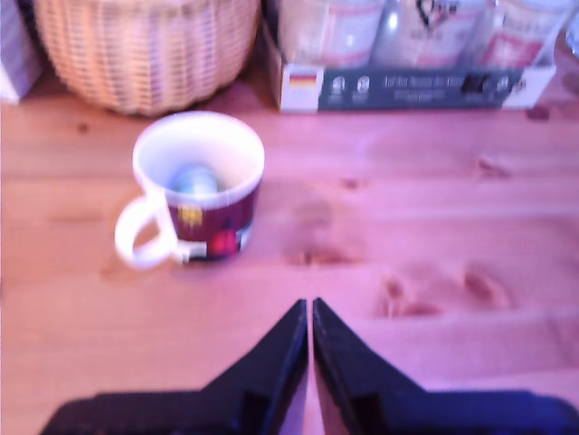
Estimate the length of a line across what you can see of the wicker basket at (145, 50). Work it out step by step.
True size ≈ 17.8 cm
Edges: (49, 58), (246, 58)
Size in pixels = 246 − 49 = 197 px
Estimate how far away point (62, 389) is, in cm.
24.1
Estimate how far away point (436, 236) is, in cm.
34.9
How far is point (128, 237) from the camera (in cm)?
25.3
